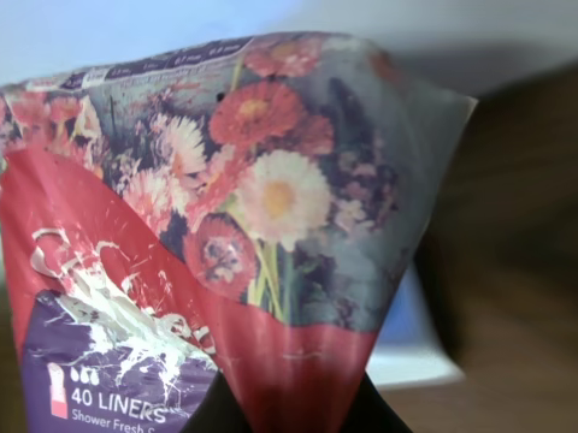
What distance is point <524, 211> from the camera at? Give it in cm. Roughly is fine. About 22 centimeters from the camera.
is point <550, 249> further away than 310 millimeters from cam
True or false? false
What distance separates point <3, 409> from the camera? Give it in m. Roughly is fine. Roughly 0.46 meters.
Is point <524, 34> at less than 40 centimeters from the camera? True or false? true
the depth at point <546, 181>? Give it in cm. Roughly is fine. Maybe 22 centimeters.
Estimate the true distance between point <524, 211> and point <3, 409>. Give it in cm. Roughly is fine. Approximately 58 centimeters.
